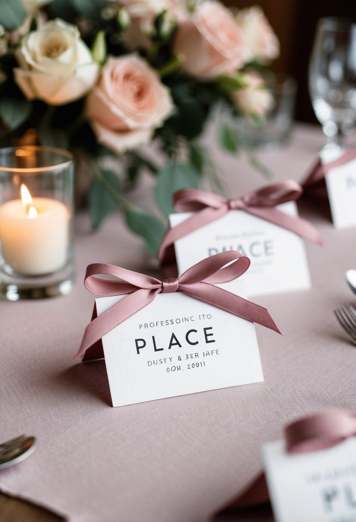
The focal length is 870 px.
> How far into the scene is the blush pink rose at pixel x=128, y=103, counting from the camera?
629 mm.
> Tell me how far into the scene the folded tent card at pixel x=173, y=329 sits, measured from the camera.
488 mm.
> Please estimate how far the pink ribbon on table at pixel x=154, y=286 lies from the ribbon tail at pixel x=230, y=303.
44 mm.
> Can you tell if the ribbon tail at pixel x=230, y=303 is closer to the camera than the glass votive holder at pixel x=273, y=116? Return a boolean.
True
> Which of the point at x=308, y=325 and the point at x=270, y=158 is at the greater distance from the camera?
The point at x=270, y=158.
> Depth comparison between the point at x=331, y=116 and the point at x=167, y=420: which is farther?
The point at x=331, y=116.
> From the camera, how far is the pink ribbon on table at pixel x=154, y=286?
490 mm.
